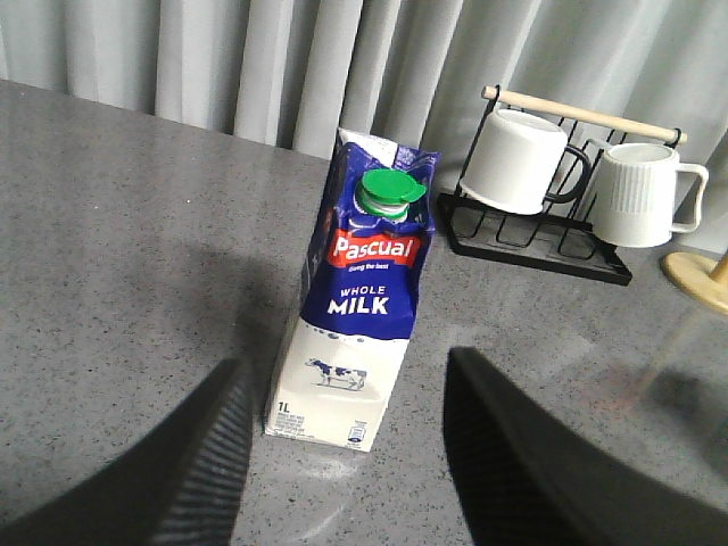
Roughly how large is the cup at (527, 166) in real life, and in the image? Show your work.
Physical size ≈ 12.8 cm
Endpoints: (476, 145), (583, 189)
Size in pixels = sqrt((583 - 476)^2 + (189 - 145)^2) = 116 px
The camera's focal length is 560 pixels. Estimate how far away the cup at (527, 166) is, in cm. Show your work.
Distance = focal length * physical size / size in pixels = 560 * 12.8 / 116 = 61.8 cm
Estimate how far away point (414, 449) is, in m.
0.401
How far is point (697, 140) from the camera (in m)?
0.747
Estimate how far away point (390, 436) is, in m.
0.405
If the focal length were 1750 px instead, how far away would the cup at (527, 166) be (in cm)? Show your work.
Distance = focal length * physical size / size in pixels = 1750 * 12.8 / 116 = 193.1 cm
